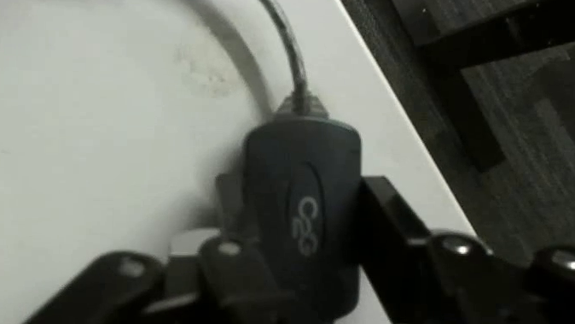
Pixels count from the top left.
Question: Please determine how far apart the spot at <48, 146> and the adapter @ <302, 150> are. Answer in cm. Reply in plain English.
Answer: I get 7.1 centimetres.

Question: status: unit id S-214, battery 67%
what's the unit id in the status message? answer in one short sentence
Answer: the unit id is S-214.

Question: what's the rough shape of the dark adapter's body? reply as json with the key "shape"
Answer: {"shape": "rounded rectangle"}

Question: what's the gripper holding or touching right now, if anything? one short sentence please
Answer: it's holding a dark adapter with a cable coming out of it.

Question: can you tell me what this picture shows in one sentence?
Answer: a black gripper is around a dark c2g adapter with a cable over a white surface, with a dark floor off to the right.

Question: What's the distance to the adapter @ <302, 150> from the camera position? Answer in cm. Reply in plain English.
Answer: 14.9 centimetres or so.

